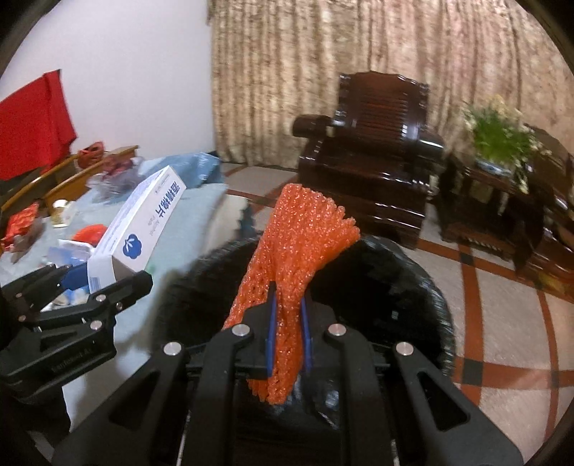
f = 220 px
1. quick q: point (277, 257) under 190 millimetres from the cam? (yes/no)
yes
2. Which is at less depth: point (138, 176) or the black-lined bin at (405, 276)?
the black-lined bin at (405, 276)
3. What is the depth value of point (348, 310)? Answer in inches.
13.8 inches
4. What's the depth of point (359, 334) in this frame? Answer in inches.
2.8 inches
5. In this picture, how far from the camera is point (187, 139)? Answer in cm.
206.8 centimetres
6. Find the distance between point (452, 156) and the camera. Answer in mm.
1105 millimetres
